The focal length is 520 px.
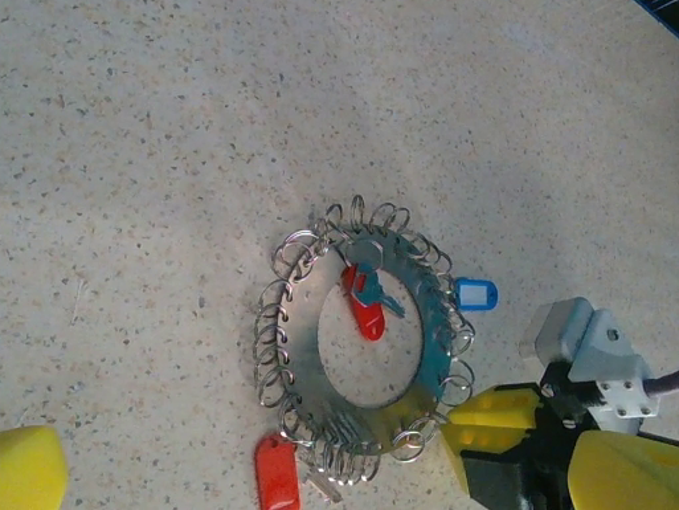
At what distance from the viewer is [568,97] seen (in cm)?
50.7

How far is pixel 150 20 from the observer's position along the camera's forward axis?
25.8 centimetres

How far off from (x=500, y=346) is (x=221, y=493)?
0.778ft

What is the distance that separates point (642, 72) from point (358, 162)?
1.549ft

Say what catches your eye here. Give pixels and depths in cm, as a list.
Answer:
- blue key (367,286): 31.4 cm

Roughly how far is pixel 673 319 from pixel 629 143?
200 mm

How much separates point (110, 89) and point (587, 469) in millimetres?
244

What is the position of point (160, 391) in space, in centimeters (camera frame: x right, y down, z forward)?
(-8.5, 6.4, 23.7)

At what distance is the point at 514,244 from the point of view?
1.387 ft

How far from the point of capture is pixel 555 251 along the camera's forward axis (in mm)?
458

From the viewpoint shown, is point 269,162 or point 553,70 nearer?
point 269,162

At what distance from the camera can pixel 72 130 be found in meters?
0.228

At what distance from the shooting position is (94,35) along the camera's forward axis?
240mm

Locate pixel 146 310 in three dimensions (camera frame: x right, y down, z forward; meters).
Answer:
(-0.091, 0.026, 0.238)

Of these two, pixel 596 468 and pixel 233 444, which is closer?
pixel 596 468

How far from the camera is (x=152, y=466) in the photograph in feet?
0.755

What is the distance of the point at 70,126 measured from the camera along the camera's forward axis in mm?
228

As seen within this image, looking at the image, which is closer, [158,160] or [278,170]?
[158,160]
